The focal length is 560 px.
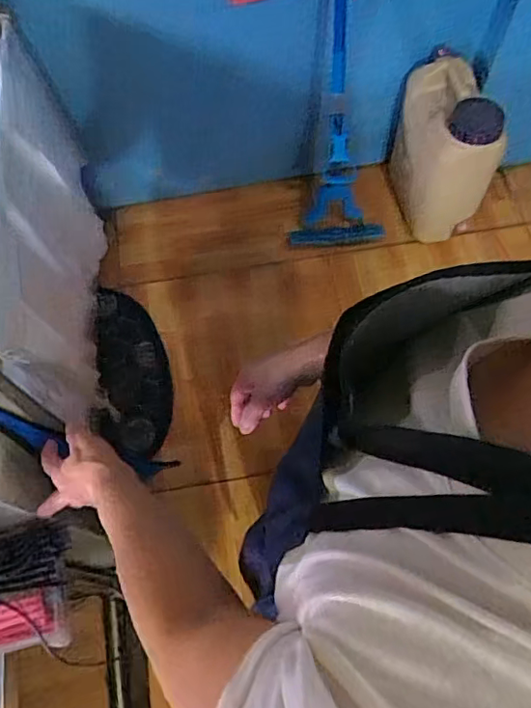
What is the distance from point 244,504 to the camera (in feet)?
4.42

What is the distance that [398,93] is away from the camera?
146.4 centimetres

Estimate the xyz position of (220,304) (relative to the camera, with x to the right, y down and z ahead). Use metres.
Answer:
(-0.126, -0.140, 1.580)

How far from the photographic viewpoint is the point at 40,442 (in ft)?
2.11

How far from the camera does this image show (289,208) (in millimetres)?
1660

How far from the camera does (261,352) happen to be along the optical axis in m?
1.56

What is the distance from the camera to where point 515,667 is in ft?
0.49

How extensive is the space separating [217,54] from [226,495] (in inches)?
41.33

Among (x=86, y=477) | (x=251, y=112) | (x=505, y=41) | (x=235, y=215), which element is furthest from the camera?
(x=235, y=215)

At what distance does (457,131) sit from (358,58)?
0.29 metres

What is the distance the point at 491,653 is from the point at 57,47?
1.36 m

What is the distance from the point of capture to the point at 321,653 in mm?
190

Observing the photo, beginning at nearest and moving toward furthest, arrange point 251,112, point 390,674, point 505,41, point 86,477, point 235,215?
point 390,674, point 86,477, point 505,41, point 251,112, point 235,215

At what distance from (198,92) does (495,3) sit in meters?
0.71

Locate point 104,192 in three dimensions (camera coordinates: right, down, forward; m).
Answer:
(-0.459, -0.462, 1.603)

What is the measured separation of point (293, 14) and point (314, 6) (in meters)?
0.05

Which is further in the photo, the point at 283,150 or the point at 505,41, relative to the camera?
the point at 283,150

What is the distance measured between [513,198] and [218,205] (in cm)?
87.3

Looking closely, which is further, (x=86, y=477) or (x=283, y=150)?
(x=283, y=150)

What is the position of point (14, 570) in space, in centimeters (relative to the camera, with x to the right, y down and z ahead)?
(-31.2, 27.0, 69.9)

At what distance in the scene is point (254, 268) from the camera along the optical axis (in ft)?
5.32

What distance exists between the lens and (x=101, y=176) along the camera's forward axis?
1.54 metres

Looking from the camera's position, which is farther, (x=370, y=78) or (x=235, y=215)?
(x=235, y=215)
